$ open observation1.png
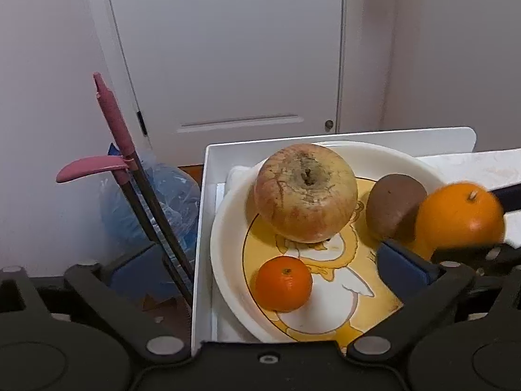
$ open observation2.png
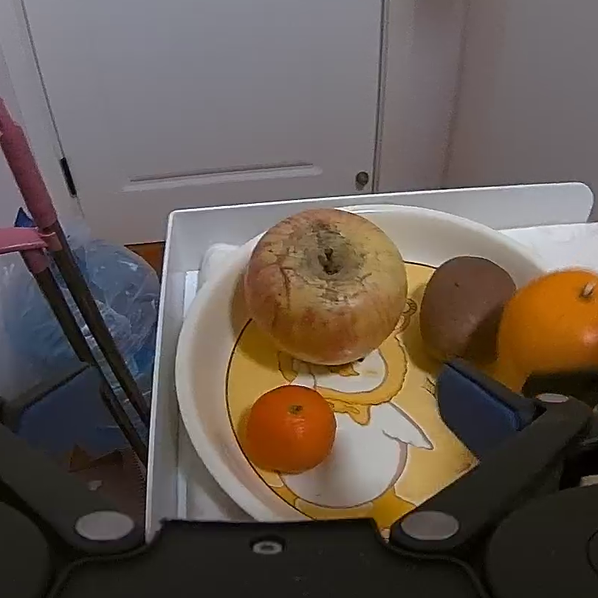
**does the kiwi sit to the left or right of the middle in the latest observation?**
right

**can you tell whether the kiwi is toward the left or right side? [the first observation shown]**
right

